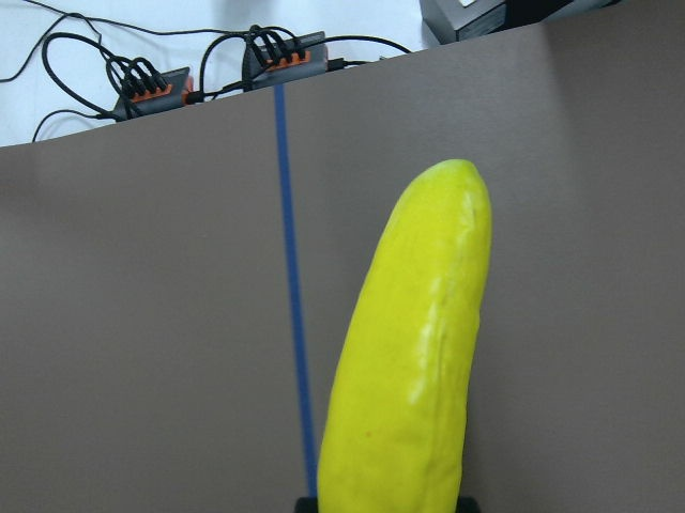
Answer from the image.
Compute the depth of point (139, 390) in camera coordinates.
43.9 centimetres
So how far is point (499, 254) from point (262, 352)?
20.9 centimetres
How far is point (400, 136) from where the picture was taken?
42.0 centimetres
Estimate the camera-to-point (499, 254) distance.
38.2 centimetres
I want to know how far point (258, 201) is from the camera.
44.3 centimetres
